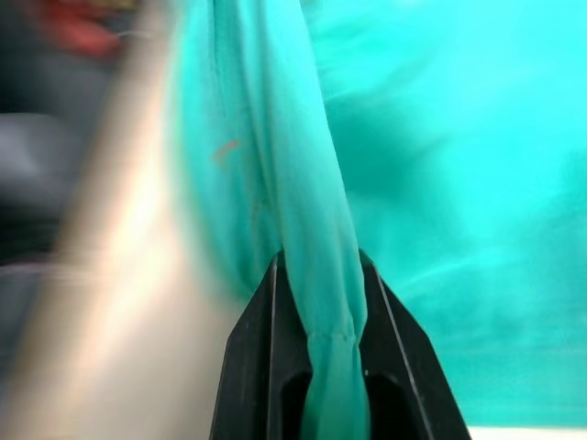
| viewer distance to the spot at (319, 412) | 61 mm |
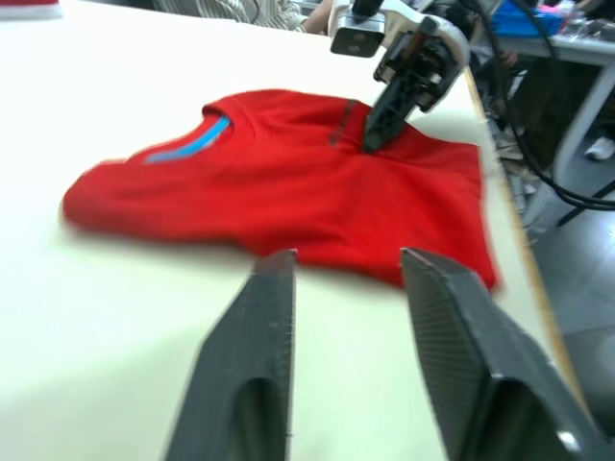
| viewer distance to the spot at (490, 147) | 340 mm |
